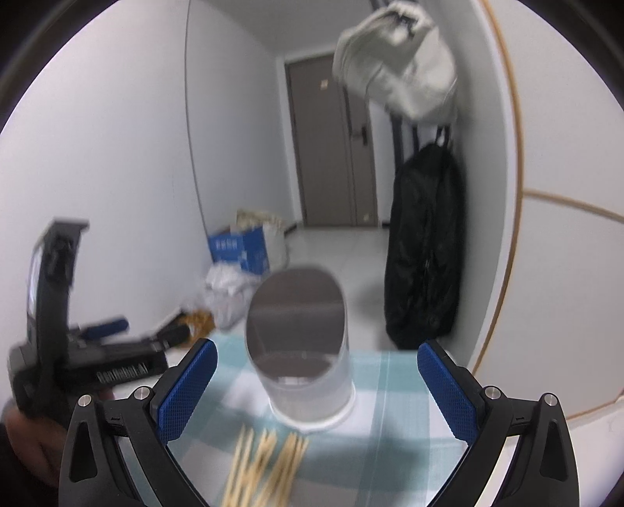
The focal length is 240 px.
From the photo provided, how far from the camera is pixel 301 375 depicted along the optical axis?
22.4cm

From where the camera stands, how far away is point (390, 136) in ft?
6.623

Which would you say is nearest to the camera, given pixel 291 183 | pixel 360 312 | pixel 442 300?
pixel 442 300

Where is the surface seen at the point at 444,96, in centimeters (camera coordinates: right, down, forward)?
(18.3, -25.5, 24.8)

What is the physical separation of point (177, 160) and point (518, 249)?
1475 millimetres

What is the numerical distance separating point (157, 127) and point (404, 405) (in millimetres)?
1484

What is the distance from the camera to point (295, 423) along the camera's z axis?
24.7cm

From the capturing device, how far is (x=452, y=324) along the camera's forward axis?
1.538 ft

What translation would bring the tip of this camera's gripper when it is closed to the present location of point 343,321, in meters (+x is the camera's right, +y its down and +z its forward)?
(0.023, 0.014, 0.104)

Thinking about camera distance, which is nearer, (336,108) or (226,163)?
(226,163)

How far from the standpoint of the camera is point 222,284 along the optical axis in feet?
4.158

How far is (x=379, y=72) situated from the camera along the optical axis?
0.909ft

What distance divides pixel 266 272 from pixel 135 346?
1.473 meters

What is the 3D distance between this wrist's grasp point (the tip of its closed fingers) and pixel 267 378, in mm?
119

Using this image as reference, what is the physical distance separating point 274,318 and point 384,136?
7.688ft

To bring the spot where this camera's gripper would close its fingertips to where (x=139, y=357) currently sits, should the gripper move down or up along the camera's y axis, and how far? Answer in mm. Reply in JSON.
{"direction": "down", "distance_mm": 19}

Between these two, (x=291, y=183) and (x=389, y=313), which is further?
(x=291, y=183)

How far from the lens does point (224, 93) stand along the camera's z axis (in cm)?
131.8

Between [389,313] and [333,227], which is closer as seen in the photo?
[389,313]

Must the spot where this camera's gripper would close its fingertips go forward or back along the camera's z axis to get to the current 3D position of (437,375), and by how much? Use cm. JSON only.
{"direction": "back", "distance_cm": 4.4}

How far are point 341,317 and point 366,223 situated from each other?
2.386 meters

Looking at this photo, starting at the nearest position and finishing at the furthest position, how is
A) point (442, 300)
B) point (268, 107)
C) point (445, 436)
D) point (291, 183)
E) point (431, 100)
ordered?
point (445, 436)
point (431, 100)
point (442, 300)
point (268, 107)
point (291, 183)

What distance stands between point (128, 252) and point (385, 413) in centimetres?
118.3

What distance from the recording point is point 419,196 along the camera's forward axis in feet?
1.233

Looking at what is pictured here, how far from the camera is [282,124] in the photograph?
2.195 meters

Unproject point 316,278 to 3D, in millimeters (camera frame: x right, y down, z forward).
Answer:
(-3, 9, 272)

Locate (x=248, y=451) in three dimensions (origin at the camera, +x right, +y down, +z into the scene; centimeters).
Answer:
(-8.6, 21.8, 22.1)
